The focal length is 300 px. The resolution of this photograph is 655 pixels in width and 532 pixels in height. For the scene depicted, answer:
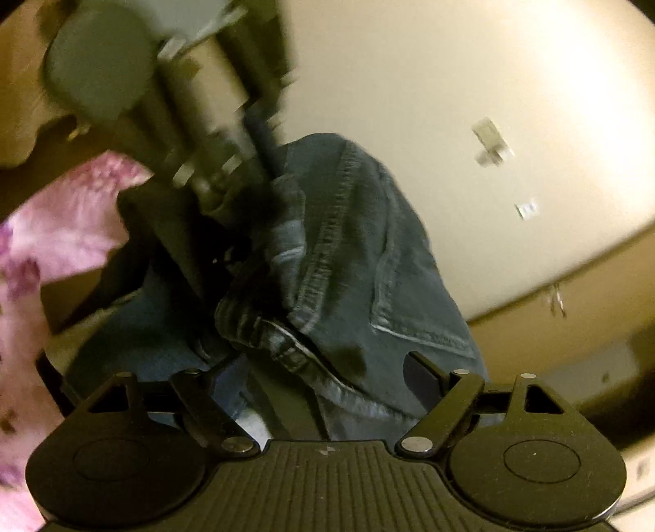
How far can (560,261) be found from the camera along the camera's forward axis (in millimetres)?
1098

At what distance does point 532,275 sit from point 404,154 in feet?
2.673

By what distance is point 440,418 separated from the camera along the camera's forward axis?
2.65 inches

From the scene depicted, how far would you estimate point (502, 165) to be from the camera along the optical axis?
3.163ft

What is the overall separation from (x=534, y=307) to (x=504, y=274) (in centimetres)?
26.9

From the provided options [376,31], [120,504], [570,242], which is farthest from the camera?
[570,242]

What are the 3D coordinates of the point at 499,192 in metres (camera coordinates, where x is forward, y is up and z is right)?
(1.031, 0.373, 0.715)

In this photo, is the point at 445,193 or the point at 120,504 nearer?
the point at 120,504

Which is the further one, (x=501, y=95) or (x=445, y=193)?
(x=445, y=193)

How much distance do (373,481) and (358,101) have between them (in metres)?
1.181

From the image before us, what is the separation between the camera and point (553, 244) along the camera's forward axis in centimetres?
106.7

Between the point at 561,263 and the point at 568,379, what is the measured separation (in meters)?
0.725

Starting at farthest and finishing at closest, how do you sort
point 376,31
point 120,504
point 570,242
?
point 570,242, point 376,31, point 120,504

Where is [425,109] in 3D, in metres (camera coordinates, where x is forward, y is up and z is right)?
(0.934, 0.639, 0.385)

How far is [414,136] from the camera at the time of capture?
101.1 centimetres

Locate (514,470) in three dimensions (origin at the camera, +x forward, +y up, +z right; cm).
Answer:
(4.4, -3.6, 3.9)

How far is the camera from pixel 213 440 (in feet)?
0.194

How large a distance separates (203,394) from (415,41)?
118.0 cm

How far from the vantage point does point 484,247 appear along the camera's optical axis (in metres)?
1.191

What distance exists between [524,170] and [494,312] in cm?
72.1

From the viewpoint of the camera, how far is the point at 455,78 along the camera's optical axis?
32.41 inches

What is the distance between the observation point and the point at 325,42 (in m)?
0.852
